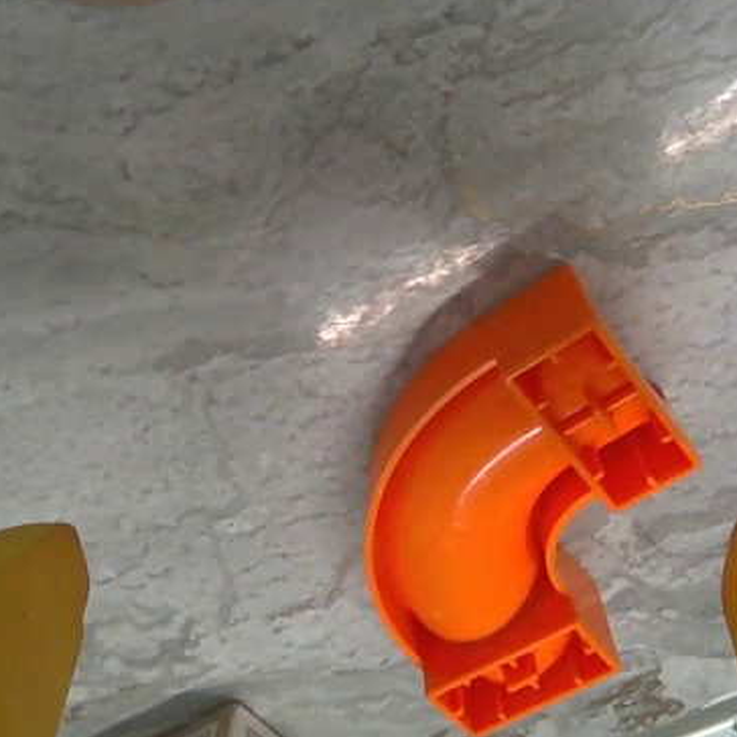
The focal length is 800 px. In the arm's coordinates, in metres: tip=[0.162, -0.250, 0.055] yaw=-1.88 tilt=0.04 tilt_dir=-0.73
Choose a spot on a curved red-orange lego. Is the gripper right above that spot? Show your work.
Curved red-orange lego: at (530, 419)
Where the gripper would land: (396, 400)
Offset right in the picture ~ 0.020 m
Offset up in the picture ~ 0.001 m
Picture right, in the arm's axes = (cos(yaw), sin(yaw)) = (cos(-1.88), sin(-1.88)) = (-0.304, -0.953)
Picture up, in the arm's axes = (-sin(yaw), cos(yaw)) = (0.953, -0.304)
Move = offset right * picture right + offset up * picture up = 0.020 * (-0.304, -0.953) + 0.001 * (0.953, -0.304) = (-0.005, -0.019) m
Goal = tip + move = (0.162, -0.250) + (-0.005, -0.019) = (0.157, -0.269) m
Length of the move = sqrt((-0.005)**2 + (-0.019)**2) = 0.01965 m
Lined up (within 0.02 m)? 0.01965 < 0.02, so yes
